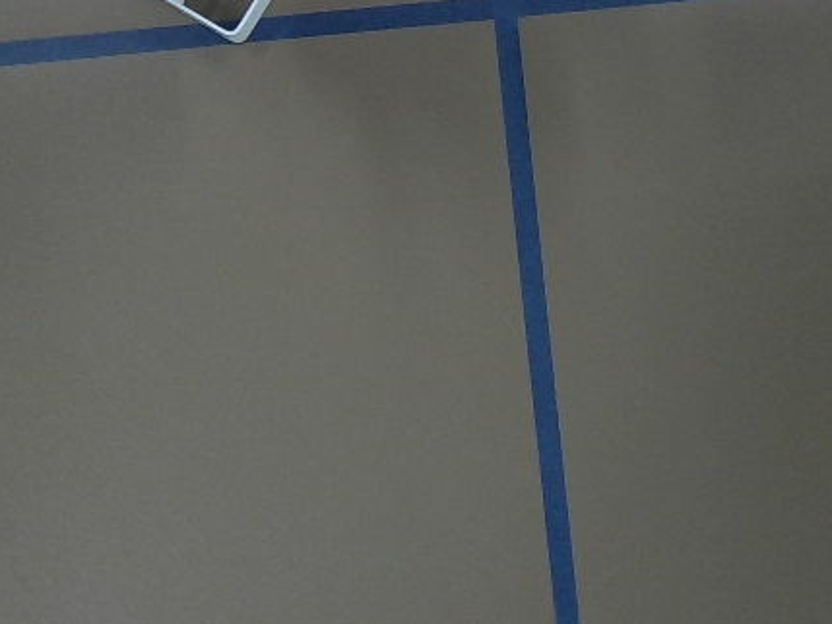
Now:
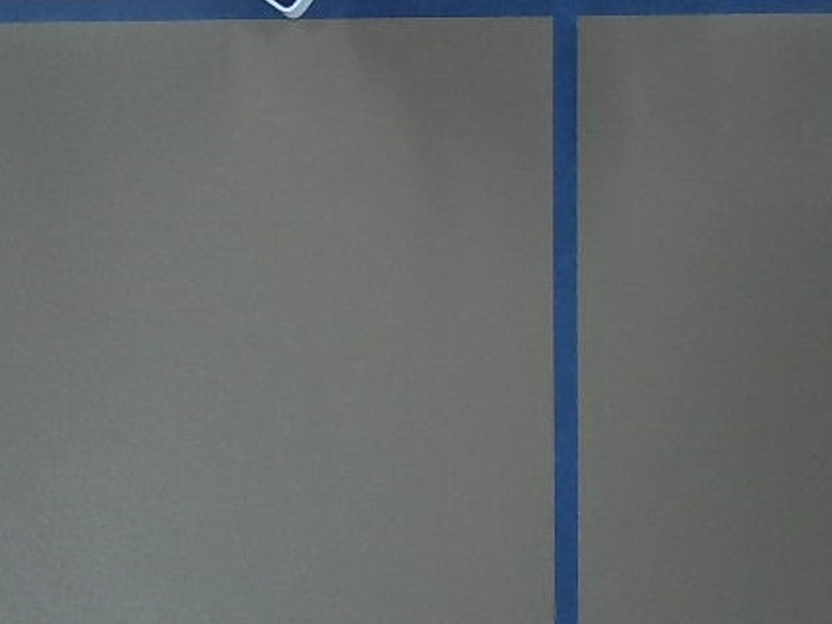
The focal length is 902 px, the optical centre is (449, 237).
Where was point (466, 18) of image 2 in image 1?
[409, 28]
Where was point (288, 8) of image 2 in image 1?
[231, 32]
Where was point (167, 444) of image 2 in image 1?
[144, 483]
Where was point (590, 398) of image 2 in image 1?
[568, 392]
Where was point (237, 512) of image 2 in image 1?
[221, 546]
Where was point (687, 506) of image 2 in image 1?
[675, 493]
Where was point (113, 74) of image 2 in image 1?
[61, 113]
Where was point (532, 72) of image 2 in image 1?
[478, 75]
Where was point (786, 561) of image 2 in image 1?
[779, 538]
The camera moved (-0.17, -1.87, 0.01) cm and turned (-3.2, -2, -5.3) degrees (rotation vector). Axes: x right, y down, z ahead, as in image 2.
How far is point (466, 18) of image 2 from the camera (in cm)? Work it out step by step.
Same point in image 1: (409, 28)
Lens distortion: small
Corrected for the turn = (409, 28) rotated by (3.2, 2, 5.3) degrees = (462, -27)
Shift in y = -27 − 18 = -45 px
Pixels from centre = -27 − 237 = -264 px
Depth = (focal length × move down − pixels from centre × move ahead) / shift = (902 × (-1.87) − (-264) × 0.01) / (-45) = (-1686.74 − (-2.64)) / (-45) = -1684.1 / (-45) = 37.4 cm
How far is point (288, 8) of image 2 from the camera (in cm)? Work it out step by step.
Same point in image 1: (231, 32)
Lens distortion: small
Corrected for the turn = (231, 32) rotated by (3.2, 2, 5.3) degrees = (283, -38)
Shift in y = -38 − 8 = -46 px
Pixels from centre = -38 − 237 = -275 px
Depth = (focal length × move down − pixels from centre × move ahead) / shift = (902 × (-1.87) − (-275) × 0.01) / (-46) = (-1686.74 − (-2.75)) / (-46) = -1683.99 / (-46) = 36.6 cm
